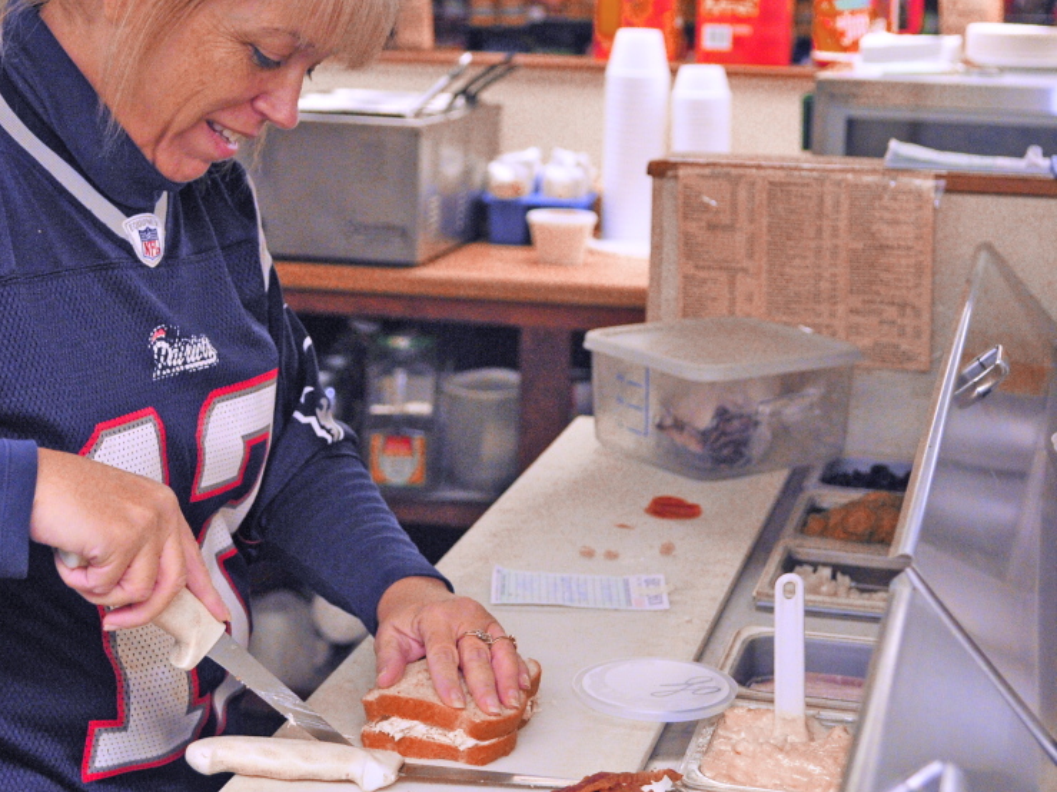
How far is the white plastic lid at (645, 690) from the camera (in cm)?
161.6
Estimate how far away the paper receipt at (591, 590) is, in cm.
193.1
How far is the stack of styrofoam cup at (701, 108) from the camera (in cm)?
359.6
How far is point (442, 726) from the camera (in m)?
1.49
